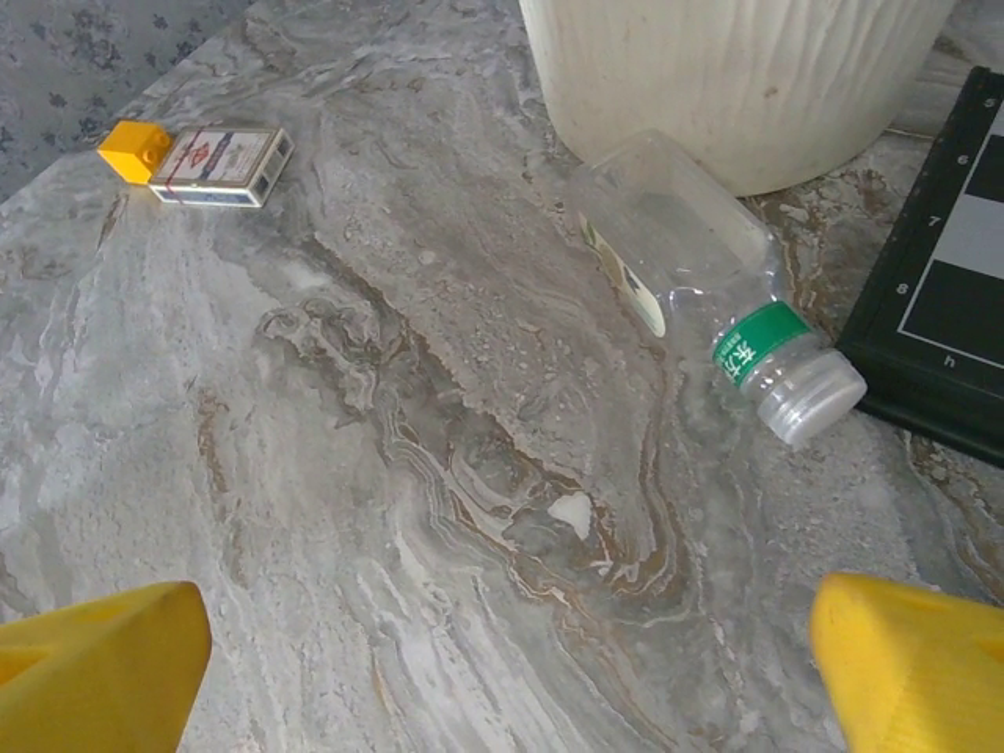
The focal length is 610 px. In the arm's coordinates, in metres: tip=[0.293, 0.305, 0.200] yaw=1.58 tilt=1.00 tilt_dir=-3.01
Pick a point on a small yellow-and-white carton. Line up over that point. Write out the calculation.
Small yellow-and-white carton: pixel (204, 160)
Going straight down, the gripper lands at: (603, 694)
Gap right in the image: about -0.243 m
Gap up in the image: about 0.341 m
Image right, in the arm's axes = (cos(yaw), sin(yaw)) = (cos(1.58), sin(1.58)) = (-0.009, 1.000)
Image up, in the arm's axes = (-sin(yaw), cos(yaw)) = (-1.000, -0.009)
Move = gap right * image right + gap up * image up = -0.243 * (-0.009, 1.000) + 0.341 * (-1.000, -0.009) = (-0.339, -0.246) m
Goal = tip + move = (0.293, 0.305) + (-0.339, -0.246) = (-0.046, 0.059) m
Distance to move = sqrt((-0.339)^2 + (-0.246)^2) = 0.419 m
Lined up to begin with (within 0.02 m)? 0.419 >= 0.02, so no
